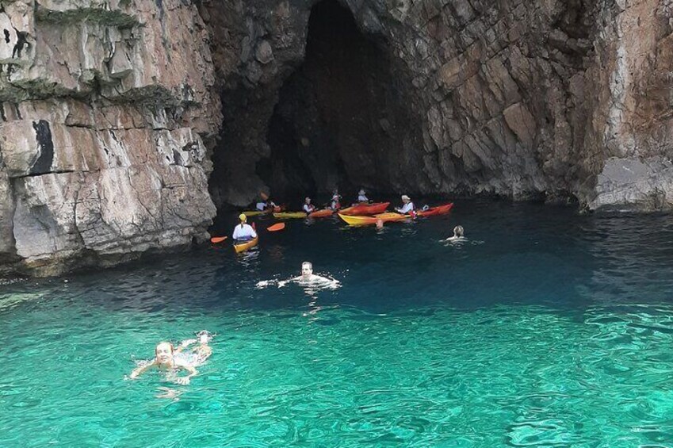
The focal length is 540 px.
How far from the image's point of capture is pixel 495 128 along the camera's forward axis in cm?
2748

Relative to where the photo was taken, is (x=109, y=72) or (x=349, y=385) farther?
(x=109, y=72)

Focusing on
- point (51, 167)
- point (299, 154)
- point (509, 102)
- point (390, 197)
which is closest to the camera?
point (51, 167)

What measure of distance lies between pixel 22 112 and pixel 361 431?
1651 centimetres

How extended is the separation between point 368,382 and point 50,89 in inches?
620

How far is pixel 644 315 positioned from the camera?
1038 centimetres

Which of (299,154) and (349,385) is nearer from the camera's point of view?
(349,385)

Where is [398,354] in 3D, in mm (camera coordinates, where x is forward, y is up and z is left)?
(9742, -2341, -1107)

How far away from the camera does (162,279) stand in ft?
58.6

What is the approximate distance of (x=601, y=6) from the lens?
68.0 ft

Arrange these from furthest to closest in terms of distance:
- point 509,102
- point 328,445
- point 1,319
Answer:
point 509,102
point 1,319
point 328,445

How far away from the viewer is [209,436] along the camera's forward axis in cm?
759

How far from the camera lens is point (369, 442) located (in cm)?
707

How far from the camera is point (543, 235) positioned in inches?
737

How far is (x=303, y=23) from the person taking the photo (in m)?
30.8

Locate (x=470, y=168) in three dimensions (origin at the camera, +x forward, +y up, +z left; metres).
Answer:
(29.73, 3.03, -7.32)

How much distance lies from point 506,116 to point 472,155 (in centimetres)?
306

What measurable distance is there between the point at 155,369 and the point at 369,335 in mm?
4067

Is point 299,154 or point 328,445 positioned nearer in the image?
point 328,445

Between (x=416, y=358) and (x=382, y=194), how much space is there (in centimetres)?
3117

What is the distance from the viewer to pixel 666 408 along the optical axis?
7137 mm

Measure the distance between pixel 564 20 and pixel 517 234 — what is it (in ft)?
34.3

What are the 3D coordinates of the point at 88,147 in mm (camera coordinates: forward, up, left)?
(19734, 2759, 8995)
